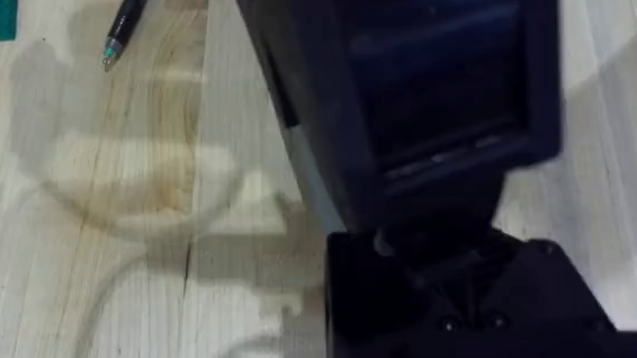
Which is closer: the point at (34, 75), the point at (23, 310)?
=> The point at (23, 310).
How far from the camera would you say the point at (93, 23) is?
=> About 28.9 centimetres.
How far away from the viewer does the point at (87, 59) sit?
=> About 28.1 centimetres.
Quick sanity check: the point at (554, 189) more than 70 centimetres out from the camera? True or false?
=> False.
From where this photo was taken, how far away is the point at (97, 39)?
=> About 28.5 centimetres.
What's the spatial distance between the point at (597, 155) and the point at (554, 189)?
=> About 4.1 centimetres.
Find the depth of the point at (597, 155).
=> About 27.8 centimetres.
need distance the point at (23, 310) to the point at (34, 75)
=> About 15.2 centimetres.
